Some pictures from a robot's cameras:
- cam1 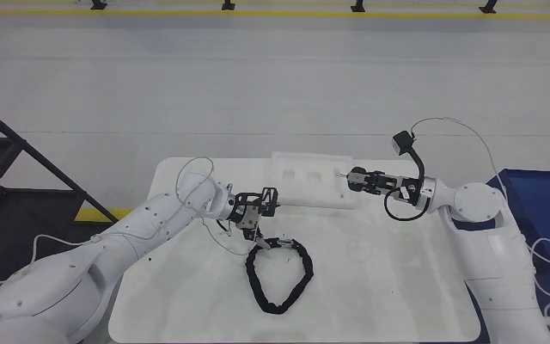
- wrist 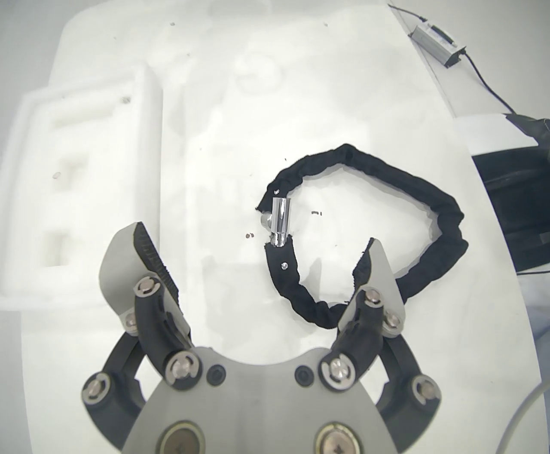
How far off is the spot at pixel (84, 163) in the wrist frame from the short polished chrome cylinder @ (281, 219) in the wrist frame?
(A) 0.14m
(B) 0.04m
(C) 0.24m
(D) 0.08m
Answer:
(C) 0.24m
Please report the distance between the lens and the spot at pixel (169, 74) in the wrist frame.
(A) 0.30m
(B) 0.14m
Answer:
(A) 0.30m
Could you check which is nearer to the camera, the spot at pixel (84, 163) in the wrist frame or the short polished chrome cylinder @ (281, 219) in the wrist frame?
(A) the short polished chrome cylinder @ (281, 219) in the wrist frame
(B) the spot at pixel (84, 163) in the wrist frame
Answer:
(A) the short polished chrome cylinder @ (281, 219) in the wrist frame
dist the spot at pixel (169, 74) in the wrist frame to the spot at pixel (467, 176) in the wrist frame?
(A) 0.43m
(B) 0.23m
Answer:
(A) 0.43m
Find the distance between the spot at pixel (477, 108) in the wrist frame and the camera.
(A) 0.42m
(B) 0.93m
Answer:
(B) 0.93m
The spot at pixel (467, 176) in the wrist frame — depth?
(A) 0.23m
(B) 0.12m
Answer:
(A) 0.23m
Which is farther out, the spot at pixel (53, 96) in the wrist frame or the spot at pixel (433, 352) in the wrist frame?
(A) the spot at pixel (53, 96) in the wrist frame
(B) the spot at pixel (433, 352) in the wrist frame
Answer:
(A) the spot at pixel (53, 96) in the wrist frame
